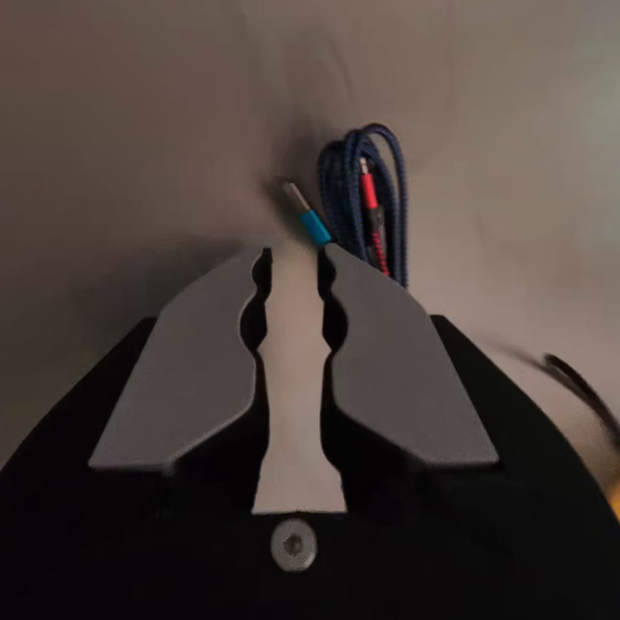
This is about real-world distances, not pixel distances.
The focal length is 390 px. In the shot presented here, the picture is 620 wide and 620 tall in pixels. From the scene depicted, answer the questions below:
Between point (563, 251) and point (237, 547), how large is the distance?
0.882 feet

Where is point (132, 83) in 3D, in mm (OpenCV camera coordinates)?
(-59, -76, 120)

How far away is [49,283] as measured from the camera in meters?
0.12

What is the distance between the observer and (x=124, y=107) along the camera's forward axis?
0.12 metres

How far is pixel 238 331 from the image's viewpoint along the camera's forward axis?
0.09 meters

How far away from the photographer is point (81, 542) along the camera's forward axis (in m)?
0.06

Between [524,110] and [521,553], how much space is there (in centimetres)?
23.3

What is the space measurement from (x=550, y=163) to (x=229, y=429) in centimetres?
25.1

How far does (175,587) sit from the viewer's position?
4.9cm

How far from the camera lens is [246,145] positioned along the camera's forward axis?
0.467 feet

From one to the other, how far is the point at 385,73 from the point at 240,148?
79mm

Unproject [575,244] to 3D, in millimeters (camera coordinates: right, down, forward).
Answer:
(172, -45, 255)

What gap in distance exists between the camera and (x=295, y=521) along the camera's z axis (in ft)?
0.18

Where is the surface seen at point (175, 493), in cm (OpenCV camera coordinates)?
(-2.1, 2.8, 6.3)

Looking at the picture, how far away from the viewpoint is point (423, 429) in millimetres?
72

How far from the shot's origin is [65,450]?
67mm

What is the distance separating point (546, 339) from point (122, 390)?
0.26 metres
